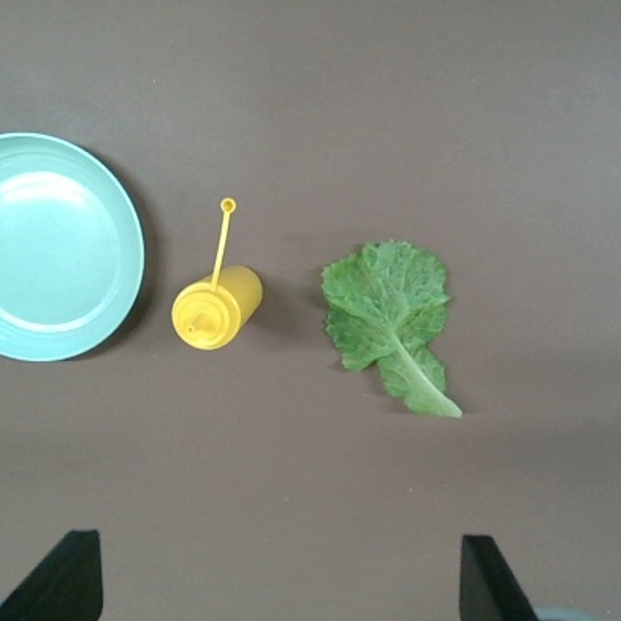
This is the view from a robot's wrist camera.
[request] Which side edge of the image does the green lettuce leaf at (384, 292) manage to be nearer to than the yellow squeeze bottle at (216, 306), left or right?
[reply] Right.
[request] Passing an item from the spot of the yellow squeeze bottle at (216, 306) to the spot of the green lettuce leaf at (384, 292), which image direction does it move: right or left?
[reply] Right.
